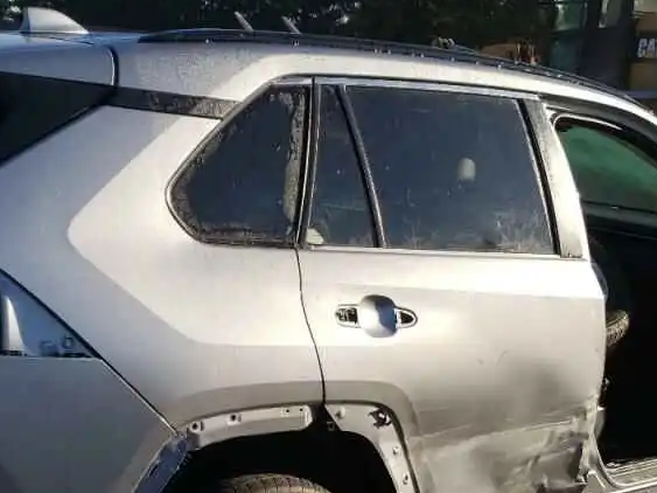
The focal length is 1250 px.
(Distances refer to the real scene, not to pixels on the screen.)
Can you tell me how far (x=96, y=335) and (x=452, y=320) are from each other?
117 centimetres

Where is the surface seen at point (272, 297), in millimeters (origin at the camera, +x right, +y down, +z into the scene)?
(-143, 130, 3187)

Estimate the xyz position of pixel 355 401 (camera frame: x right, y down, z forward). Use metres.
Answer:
(0.07, 0.41, 3.31)

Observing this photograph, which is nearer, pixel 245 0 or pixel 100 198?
pixel 100 198

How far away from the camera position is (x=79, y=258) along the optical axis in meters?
2.87

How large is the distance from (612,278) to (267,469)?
2.44m

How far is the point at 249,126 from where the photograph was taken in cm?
333

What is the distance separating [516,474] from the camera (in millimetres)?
3874

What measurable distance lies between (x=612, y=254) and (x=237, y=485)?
2939 millimetres

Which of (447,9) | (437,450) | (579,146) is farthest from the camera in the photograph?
(447,9)

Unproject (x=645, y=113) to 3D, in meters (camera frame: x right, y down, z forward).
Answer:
(1.14, -0.47, 4.63)

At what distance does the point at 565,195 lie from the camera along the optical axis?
4.16 metres

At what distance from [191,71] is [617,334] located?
221cm

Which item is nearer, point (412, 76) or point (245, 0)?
point (412, 76)

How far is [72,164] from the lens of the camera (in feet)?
9.71

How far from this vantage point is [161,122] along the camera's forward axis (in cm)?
313

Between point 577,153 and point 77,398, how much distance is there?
3825 millimetres

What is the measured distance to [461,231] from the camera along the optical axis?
3806mm

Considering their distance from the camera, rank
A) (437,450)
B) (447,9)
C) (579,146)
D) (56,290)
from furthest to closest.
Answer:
1. (447,9)
2. (579,146)
3. (437,450)
4. (56,290)

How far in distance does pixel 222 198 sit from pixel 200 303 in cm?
32

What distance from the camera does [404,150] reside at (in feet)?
12.3

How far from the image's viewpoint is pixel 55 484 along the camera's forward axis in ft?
9.17

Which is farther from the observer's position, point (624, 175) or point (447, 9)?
point (447, 9)
